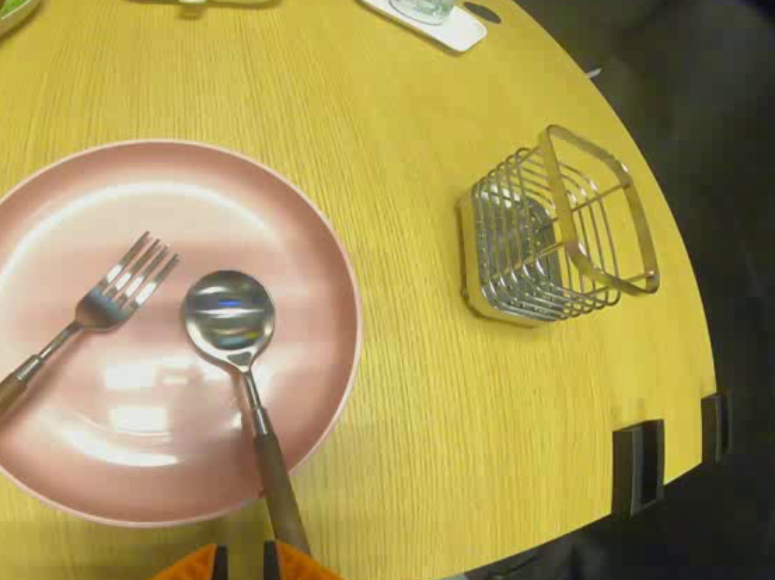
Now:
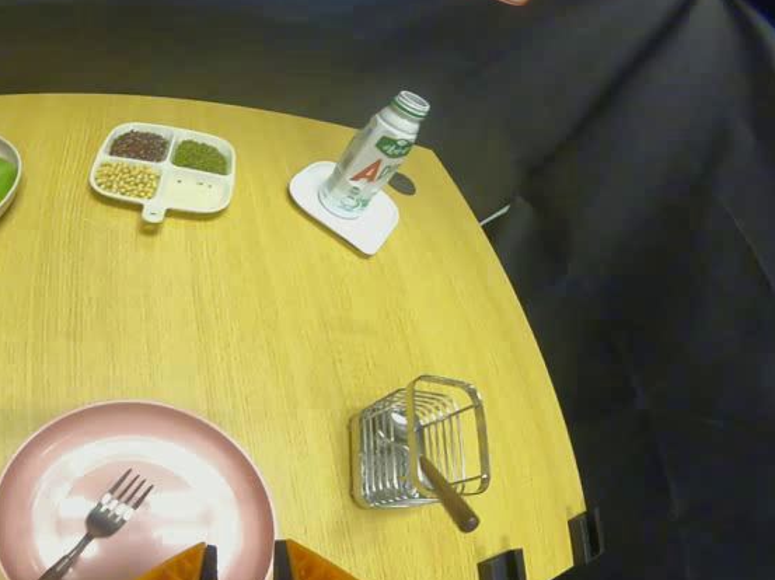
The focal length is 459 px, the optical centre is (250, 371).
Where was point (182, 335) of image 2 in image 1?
[230, 96]
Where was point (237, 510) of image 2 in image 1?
[301, 288]
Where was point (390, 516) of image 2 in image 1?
[513, 336]
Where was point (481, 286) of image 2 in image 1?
[588, 112]
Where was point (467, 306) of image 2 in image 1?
[577, 124]
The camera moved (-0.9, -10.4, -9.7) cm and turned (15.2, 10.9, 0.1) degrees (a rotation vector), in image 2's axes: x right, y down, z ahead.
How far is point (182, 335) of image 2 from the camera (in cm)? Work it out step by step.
Match in image 1: (230, 96)
Lens distortion: too large to triangulate
Depth by eye ≈ 39.9 cm
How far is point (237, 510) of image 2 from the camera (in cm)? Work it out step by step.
Match in image 1: (301, 288)
Lens distortion: too large to triangulate
Depth by eye ≈ 33.3 cm
